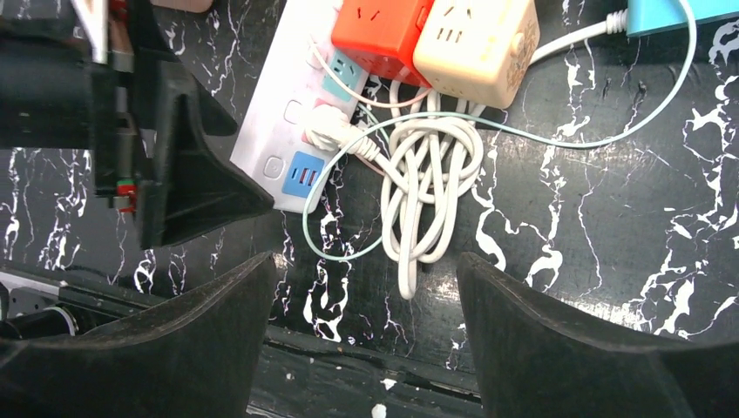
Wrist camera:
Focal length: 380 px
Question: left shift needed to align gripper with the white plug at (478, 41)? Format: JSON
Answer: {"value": false}

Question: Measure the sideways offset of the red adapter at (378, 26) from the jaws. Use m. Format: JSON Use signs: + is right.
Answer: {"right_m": 0.009}

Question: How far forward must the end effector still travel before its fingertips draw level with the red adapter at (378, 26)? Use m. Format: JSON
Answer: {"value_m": 0.164}

